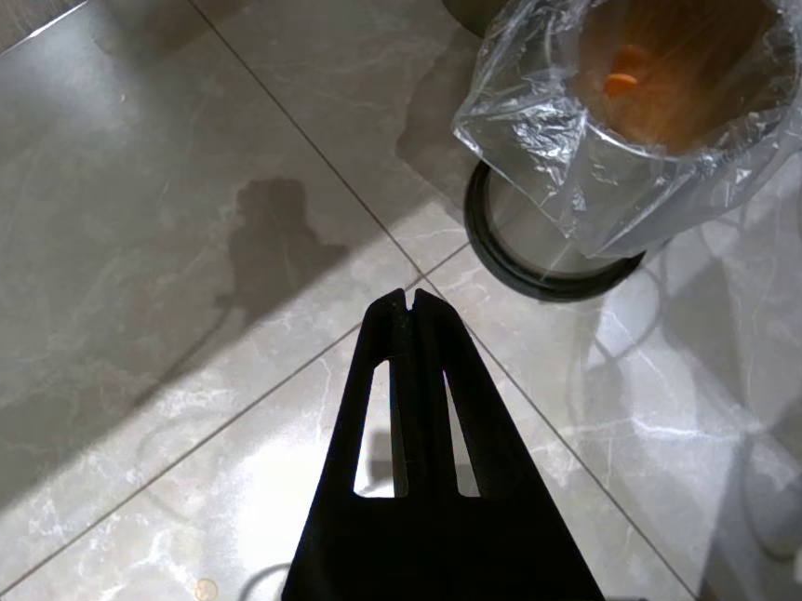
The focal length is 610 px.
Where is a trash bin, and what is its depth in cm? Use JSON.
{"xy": [632, 114], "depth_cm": 65.6}
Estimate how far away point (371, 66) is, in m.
0.822
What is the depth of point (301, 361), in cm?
71.9
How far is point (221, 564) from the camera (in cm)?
66.6
